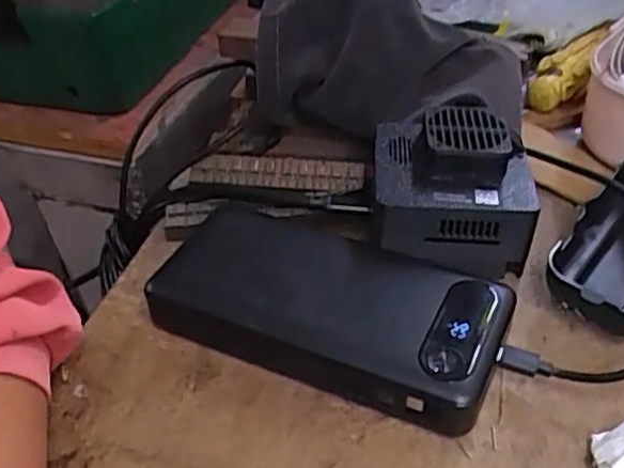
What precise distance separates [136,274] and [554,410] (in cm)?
20.4

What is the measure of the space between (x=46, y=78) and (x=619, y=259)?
1.421ft

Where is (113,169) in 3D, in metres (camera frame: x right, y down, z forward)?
(-0.143, -0.047, 0.514)

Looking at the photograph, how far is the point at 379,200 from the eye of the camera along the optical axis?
1.024 ft

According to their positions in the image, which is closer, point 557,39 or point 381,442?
point 381,442

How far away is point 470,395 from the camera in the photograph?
0.878 ft

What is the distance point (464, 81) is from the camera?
0.392 metres

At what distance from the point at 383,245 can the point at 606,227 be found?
118 millimetres

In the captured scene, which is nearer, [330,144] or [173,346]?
[173,346]

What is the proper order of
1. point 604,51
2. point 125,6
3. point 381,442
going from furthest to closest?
point 125,6, point 604,51, point 381,442

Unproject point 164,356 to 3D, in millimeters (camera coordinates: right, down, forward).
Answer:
(-65, 54, 313)

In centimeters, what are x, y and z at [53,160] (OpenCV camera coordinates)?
(-19.1, -5.4, 52.9)

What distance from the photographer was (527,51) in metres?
0.464

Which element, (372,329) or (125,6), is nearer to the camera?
(372,329)

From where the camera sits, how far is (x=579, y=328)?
0.316 meters

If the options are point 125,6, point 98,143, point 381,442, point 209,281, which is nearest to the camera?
point 381,442

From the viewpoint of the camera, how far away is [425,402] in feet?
0.885

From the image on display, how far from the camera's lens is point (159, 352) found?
315 mm

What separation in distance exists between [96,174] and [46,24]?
0.111 m

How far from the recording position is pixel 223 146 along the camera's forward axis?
40.4 cm

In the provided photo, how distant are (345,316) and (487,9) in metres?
0.287

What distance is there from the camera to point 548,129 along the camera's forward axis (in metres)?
0.432

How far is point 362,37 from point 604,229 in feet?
0.515
